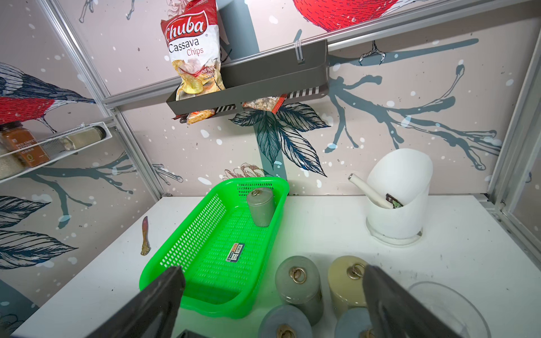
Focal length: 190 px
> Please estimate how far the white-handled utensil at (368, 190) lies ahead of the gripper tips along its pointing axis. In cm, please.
approx. 28.9 cm
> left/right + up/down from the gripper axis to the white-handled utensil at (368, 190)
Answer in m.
right: 0.210 m / down: 0.140 m
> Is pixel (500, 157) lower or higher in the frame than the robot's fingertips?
higher
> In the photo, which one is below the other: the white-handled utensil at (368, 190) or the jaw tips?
the jaw tips
